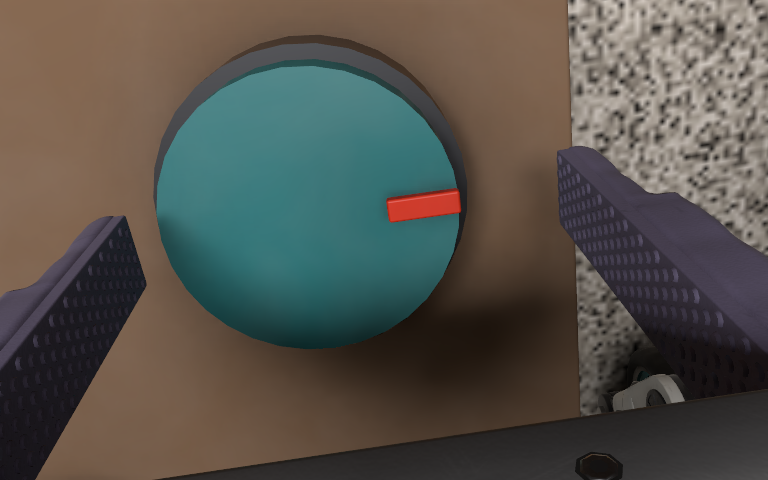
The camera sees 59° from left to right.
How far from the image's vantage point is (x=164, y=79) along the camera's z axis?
0.247 meters

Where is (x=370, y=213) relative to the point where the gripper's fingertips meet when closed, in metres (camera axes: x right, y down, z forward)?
(0.007, -0.002, 0.020)

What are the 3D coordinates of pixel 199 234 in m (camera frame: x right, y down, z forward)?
(-0.061, -0.002, 0.228)

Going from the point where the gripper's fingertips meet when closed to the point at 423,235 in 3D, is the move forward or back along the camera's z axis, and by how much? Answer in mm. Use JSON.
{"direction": "forward", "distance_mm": 24}

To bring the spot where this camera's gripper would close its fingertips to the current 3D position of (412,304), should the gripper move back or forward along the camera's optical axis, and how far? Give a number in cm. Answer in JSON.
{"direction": "forward", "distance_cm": 3.4}

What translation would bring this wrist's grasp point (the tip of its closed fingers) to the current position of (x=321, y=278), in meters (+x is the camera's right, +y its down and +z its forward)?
(-0.010, 0.020, 0.028)

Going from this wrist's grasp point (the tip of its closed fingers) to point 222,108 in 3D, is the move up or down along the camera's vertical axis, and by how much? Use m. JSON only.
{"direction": "up", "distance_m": 0.034}

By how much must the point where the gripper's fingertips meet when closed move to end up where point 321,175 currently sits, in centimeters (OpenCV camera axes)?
(-0.9, -1.4, 1.4)

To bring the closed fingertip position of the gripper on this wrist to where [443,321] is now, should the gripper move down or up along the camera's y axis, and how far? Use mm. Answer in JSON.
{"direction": "down", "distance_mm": 41}

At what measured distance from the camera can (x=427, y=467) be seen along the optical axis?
74 mm

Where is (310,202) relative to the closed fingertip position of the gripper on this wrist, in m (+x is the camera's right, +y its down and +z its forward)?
(-0.013, -0.006, 0.018)

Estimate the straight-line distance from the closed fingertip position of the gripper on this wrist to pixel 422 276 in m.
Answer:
0.043

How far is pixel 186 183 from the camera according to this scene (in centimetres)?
22.1

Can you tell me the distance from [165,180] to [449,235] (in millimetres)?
95

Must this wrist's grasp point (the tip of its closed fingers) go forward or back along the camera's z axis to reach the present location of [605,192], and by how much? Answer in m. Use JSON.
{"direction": "back", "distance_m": 0.041}

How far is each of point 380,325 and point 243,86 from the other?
0.310 feet

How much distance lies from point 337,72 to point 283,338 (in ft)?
0.314

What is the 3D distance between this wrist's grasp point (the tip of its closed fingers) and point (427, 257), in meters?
0.039

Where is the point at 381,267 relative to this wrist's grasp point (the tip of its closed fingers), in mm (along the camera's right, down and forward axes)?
(10, 16, 28)

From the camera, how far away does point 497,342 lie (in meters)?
0.296
